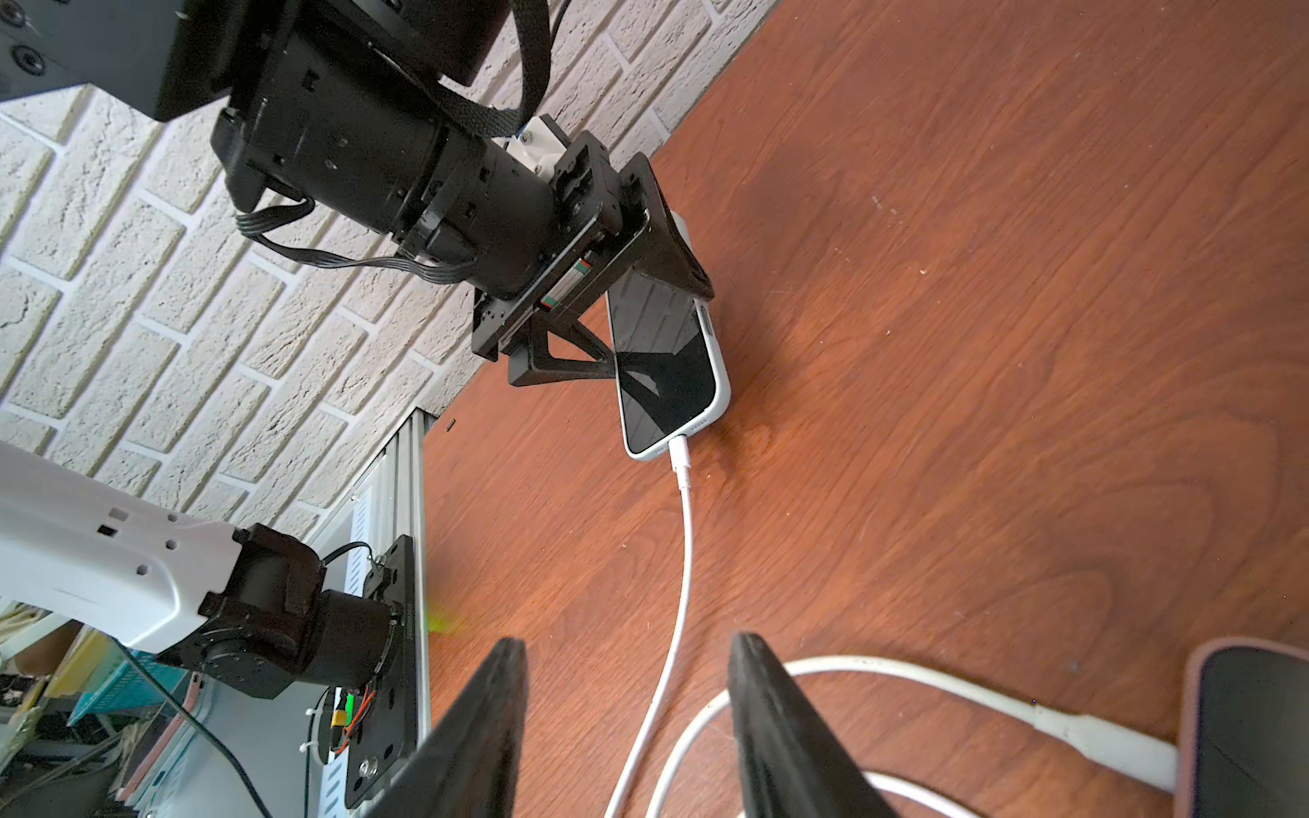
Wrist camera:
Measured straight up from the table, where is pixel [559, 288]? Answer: approx. 12.5 centimetres
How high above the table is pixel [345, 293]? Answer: approx. 14.9 centimetres
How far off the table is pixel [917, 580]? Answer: approx. 0.0 centimetres
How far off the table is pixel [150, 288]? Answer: approx. 28.3 centimetres
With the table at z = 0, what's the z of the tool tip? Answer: approx. 13.0 centimetres
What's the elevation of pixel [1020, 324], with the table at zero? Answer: approx. 0.0 centimetres
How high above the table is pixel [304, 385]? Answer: approx. 12.5 centimetres
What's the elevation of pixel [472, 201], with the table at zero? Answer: approx. 17.5 centimetres
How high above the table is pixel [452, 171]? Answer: approx. 18.7 centimetres
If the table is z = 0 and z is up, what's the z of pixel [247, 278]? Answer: approx. 22.6 centimetres
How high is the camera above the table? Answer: approx. 21.3 centimetres
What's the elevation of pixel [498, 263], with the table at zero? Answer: approx. 15.2 centimetres
